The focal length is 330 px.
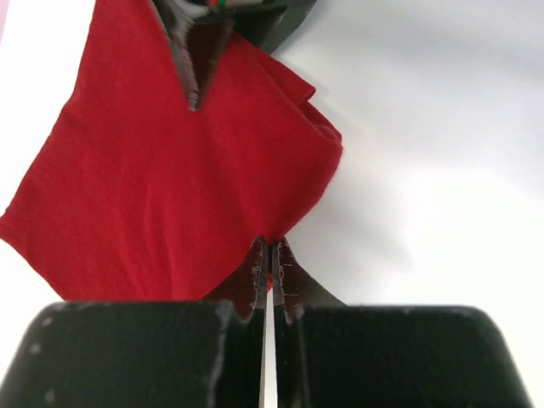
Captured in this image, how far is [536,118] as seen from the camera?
5.68 inches

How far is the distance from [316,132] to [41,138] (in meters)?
0.26

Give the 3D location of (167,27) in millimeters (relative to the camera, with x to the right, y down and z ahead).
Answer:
(-53, -90, 163)

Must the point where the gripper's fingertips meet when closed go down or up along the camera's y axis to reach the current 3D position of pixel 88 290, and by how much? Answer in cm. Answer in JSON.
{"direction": "down", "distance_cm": 4.5}

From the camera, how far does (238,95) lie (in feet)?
0.56

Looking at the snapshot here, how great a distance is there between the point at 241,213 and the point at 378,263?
0.08m

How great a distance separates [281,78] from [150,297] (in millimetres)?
161

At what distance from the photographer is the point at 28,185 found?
0.24 m

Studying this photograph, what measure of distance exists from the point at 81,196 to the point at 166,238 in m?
0.08

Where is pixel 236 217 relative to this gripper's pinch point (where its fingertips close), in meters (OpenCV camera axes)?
(-0.018, -0.011, 0.026)

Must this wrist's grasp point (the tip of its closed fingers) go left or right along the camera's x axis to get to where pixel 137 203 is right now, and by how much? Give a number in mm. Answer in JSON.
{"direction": "left", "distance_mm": 87}

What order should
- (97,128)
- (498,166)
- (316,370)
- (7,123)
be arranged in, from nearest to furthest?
(316,370) → (498,166) → (97,128) → (7,123)

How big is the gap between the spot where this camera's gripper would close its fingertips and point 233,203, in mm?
38

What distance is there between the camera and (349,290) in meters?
0.18

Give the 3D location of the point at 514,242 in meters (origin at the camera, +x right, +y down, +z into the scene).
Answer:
(0.114, 0.018, 0.151)

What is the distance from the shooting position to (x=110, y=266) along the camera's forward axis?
231 mm

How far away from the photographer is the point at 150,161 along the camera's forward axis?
0.21 meters

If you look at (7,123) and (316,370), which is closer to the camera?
(316,370)

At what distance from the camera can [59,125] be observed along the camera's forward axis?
229mm

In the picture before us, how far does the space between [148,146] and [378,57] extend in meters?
0.14

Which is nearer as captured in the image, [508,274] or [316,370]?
[316,370]

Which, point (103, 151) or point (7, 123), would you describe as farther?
point (7, 123)

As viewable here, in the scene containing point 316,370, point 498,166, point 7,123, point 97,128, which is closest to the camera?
point 316,370

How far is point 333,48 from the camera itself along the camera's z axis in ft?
0.58

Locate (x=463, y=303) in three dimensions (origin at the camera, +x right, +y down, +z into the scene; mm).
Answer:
(95, 49, 160)

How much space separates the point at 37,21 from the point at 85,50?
12.7 cm

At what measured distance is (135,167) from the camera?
21.2 cm
